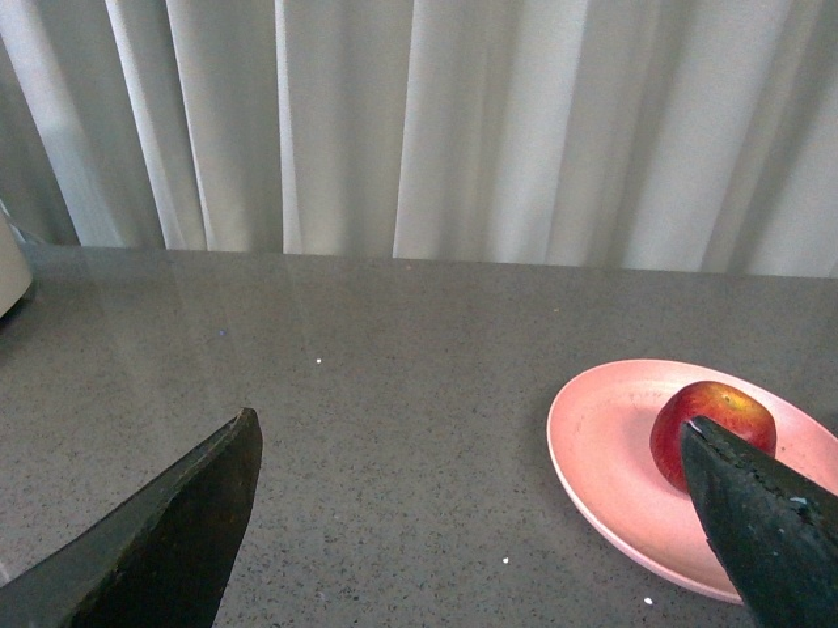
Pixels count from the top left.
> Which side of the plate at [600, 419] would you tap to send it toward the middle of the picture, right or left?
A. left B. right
B
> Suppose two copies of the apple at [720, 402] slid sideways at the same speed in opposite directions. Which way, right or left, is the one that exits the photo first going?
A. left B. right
B
